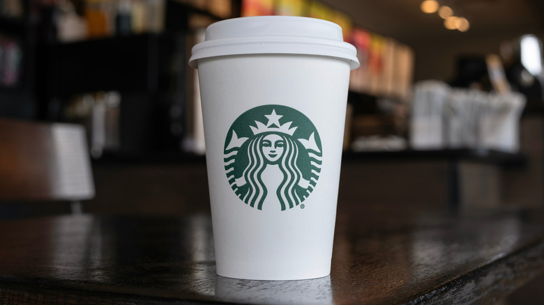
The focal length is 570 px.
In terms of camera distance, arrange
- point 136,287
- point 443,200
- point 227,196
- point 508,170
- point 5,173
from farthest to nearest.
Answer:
point 508,170, point 443,200, point 5,173, point 227,196, point 136,287

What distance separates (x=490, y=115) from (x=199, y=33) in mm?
1535

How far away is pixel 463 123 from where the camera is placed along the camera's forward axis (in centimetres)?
249

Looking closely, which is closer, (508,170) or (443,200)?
(443,200)

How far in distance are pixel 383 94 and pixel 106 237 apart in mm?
4754

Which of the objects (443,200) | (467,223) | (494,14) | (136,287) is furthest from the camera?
(494,14)

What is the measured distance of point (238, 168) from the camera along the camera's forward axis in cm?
44

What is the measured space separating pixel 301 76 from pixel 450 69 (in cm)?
679

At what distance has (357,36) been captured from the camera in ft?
17.2

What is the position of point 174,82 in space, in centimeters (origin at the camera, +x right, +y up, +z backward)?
(-55, 39, -318)

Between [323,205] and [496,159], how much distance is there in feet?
7.36

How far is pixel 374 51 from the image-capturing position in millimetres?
5371

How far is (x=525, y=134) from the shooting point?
9.55ft

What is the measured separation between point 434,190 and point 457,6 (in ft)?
11.4

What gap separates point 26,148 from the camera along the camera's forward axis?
141 cm

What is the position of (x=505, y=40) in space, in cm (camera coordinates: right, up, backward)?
(265, 127, -646)

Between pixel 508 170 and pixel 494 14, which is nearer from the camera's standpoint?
pixel 508 170

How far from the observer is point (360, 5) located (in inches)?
233

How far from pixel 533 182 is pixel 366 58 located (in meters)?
2.54

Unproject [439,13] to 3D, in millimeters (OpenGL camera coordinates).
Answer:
(1622, 1345, -5516)

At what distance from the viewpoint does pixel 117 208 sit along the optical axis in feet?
9.23

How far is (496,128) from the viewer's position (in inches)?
97.9
